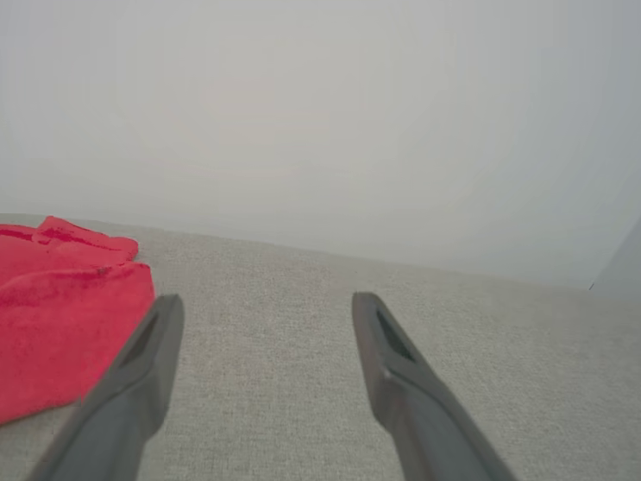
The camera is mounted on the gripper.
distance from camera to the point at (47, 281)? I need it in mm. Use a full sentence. The distance between the lens and the point at (47, 281) is 228 mm.
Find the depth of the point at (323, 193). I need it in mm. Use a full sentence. The estimated depth of the point at (323, 193) from the camera is 601 mm.
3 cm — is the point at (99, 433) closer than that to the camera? No
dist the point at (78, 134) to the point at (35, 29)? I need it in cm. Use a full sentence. The direct distance between the point at (78, 134) and the point at (35, 29) works out to 12.5 cm.
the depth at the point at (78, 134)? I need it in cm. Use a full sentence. In this image, the depth of the point at (78, 134) is roughly 50.4 cm.
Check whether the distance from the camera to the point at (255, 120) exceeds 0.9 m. No
